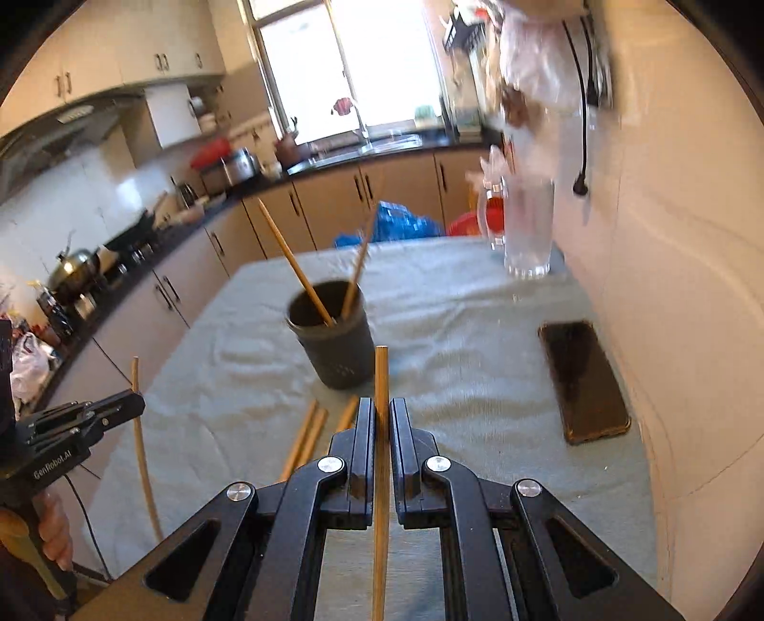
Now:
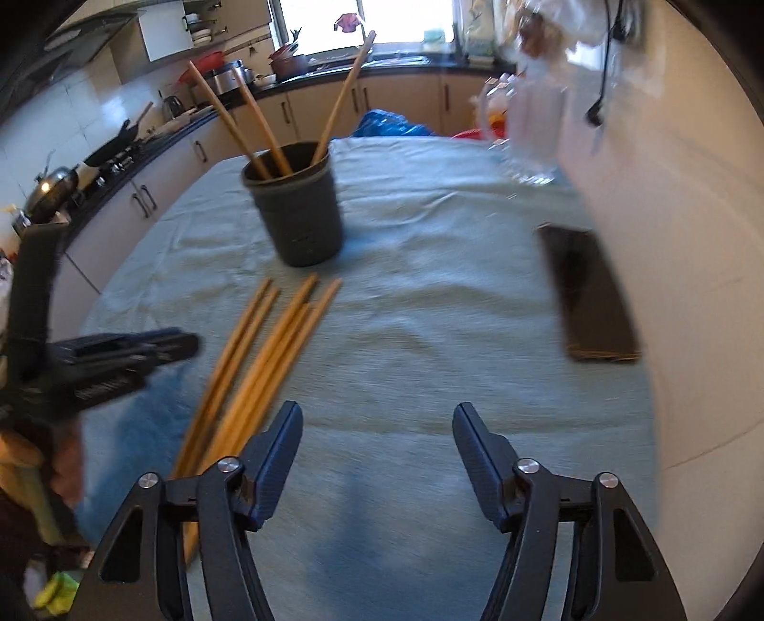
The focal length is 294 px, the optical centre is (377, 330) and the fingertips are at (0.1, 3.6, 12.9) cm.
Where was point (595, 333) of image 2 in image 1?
[589, 414]
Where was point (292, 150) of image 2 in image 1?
[324, 289]
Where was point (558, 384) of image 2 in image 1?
[560, 466]
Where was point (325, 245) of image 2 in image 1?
[362, 371]
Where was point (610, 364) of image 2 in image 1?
[604, 440]
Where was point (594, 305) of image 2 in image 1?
[589, 390]
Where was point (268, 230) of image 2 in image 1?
[308, 356]
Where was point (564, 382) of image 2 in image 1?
[565, 463]
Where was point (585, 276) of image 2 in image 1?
[582, 367]
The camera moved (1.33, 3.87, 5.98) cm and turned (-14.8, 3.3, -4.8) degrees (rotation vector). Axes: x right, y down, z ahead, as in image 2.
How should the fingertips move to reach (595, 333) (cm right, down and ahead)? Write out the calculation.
In image 1: (589, 414)
Lens distortion: too large to triangulate
Depth by eye: about 19.1 cm
Right of the camera: about 17.8 cm
Down from the camera: about 0.3 cm
Offset = (right, down, depth) - fingertips = (17.8, 0.3, 19.1) - (0.1, 3.6, 12.9) = (17.7, -3.3, 6.2) cm
If I closed now, would that point be between the fingertips? no
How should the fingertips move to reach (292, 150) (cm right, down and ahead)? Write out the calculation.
In image 1: (324, 289)
Lens distortion: too large to triangulate
Depth by eye: about 23.3 cm
Right of the camera: about -8.0 cm
Down from the camera: about -17.0 cm
Offset = (right, down, depth) - fingertips = (-8.0, -17.0, 23.3) - (0.1, 3.6, 12.9) = (-8.1, -20.6, 10.4) cm
If I closed now, would that point be between the fingertips? no
